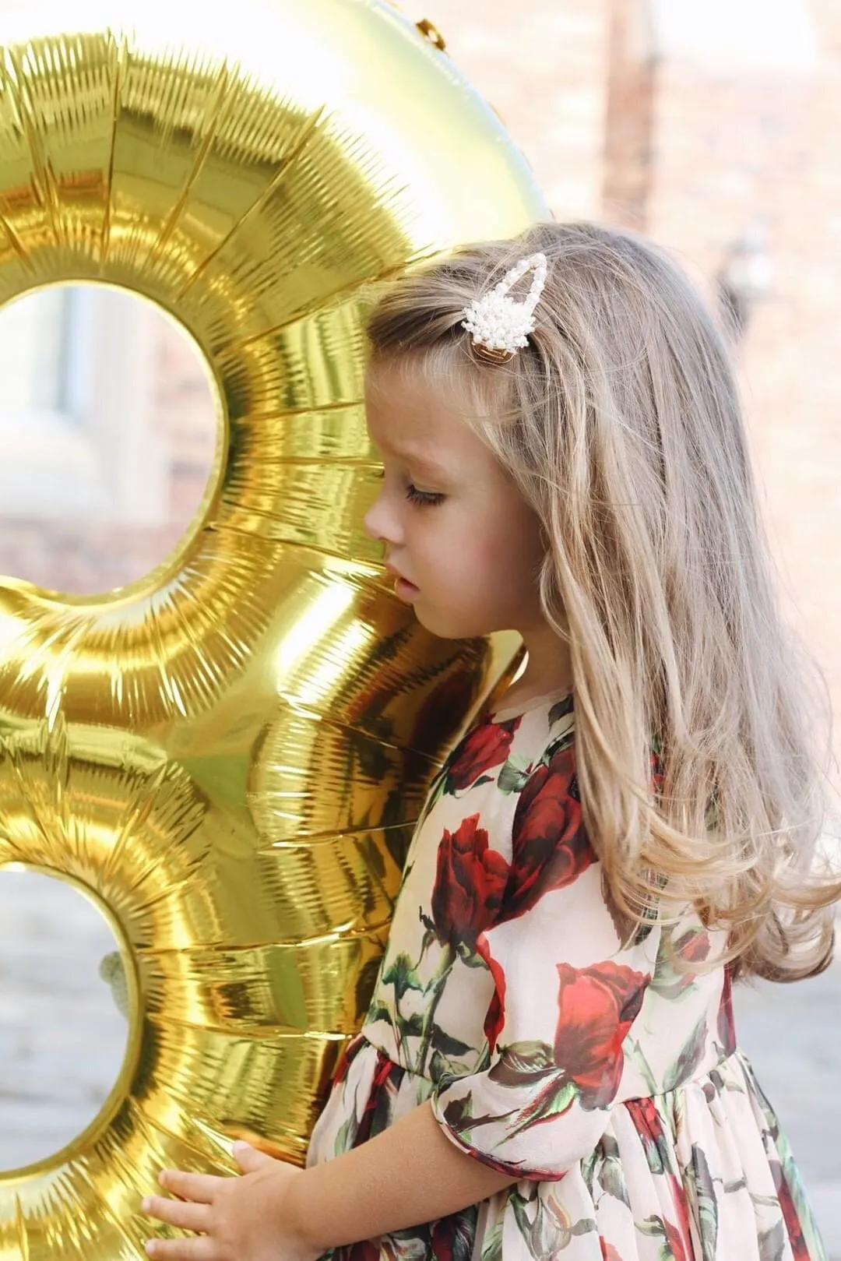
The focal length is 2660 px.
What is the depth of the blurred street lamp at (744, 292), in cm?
380.2
